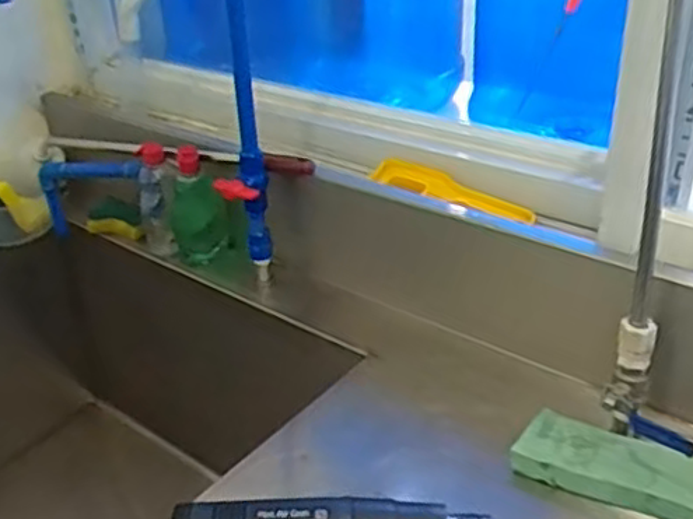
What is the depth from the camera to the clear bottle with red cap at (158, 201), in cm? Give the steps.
Edges: (149, 141), (160, 256)
Actual span parallel to the image plane ≈ 15.4 cm
Span in the image = √((160 - 149)² + (256 - 141)²) = 116 px
Focal length ≈ 820 px
Distance = focal length · actual span / span in the image = 820 · 15.4 / 116 = 108.9 cm
